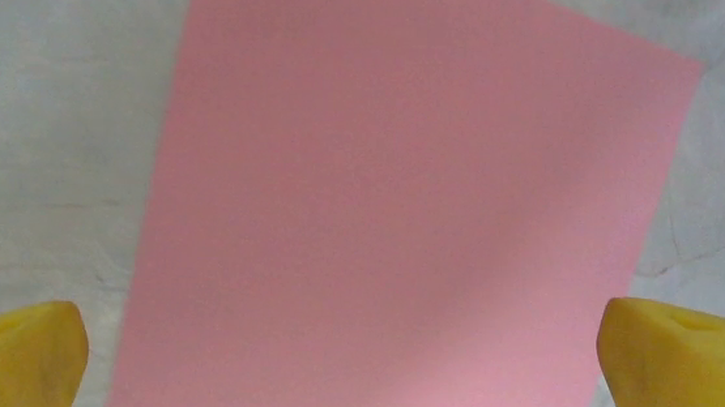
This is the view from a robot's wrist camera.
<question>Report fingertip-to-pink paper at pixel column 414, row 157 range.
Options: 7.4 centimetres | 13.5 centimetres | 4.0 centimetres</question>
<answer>7.4 centimetres</answer>
